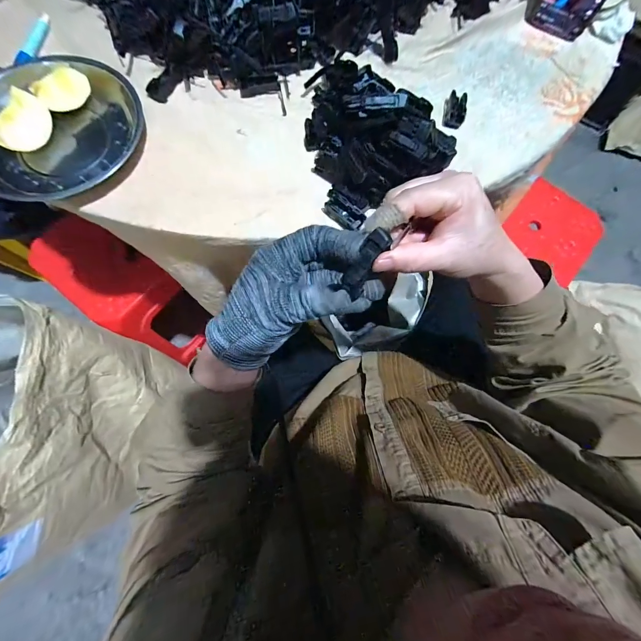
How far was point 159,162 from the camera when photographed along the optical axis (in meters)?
0.356

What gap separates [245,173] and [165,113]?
0.129 meters

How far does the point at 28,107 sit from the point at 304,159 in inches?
11.76

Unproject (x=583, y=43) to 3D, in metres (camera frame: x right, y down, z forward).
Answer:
(0.381, -0.402, 0.442)

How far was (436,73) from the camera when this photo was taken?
15.63 inches

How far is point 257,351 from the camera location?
22.6cm

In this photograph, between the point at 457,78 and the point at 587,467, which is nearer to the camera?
the point at 587,467

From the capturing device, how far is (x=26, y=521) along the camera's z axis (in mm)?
411

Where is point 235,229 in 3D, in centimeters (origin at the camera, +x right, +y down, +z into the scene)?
(-9.3, -9.9, 33.4)

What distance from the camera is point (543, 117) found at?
394mm

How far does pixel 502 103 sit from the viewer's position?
39.7 cm

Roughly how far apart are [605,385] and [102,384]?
2.209ft

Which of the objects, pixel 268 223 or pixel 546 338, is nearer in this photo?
pixel 546 338

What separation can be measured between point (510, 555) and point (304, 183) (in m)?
0.361

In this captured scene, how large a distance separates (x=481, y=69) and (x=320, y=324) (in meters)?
0.441

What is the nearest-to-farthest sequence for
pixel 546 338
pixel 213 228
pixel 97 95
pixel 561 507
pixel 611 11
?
pixel 561 507, pixel 546 338, pixel 213 228, pixel 97 95, pixel 611 11

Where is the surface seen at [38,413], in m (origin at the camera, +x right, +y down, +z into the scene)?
(-0.370, 0.122, 0.400)

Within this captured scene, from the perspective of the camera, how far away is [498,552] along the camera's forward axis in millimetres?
163

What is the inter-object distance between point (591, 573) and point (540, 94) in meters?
0.523

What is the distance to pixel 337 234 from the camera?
207mm

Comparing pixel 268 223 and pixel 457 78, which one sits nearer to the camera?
pixel 268 223

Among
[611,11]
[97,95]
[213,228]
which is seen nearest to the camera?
[213,228]

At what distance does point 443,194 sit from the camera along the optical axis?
195 mm
